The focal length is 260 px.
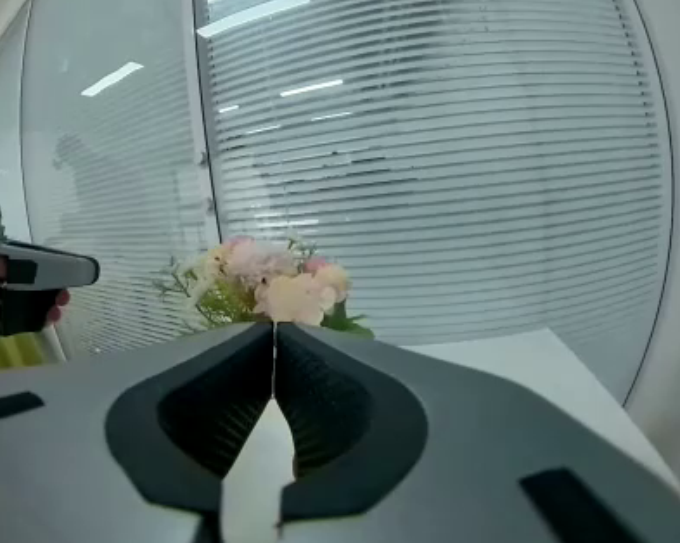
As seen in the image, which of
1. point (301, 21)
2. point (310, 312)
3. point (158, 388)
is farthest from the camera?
point (301, 21)

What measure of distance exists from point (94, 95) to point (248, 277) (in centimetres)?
85.4

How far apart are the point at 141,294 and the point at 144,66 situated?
26.25 inches

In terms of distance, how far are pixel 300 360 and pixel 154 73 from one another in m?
0.74

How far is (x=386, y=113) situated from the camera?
434 mm

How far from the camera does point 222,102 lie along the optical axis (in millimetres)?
448

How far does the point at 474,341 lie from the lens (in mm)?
553

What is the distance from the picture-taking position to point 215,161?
49.1 cm

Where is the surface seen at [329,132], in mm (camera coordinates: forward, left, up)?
(457, 12, 265)

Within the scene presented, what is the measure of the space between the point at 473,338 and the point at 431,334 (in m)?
0.09

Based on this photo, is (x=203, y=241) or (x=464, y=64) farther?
(x=203, y=241)

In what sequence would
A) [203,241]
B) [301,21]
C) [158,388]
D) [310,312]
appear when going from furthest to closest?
1. [203,241]
2. [301,21]
3. [310,312]
4. [158,388]

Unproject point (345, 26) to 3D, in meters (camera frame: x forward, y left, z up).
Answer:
(0.374, -0.036, 0.468)

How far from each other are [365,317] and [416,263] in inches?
6.00

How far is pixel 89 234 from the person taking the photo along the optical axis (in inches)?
24.39

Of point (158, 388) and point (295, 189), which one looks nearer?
point (158, 388)

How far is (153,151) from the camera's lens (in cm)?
49.4

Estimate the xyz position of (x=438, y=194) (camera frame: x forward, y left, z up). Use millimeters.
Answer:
(478, -189, 136)

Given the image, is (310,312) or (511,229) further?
(511,229)

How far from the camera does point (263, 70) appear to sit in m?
0.42

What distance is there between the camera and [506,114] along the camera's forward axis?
414 mm

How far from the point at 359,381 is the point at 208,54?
2.210ft

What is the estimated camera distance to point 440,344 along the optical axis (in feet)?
1.85
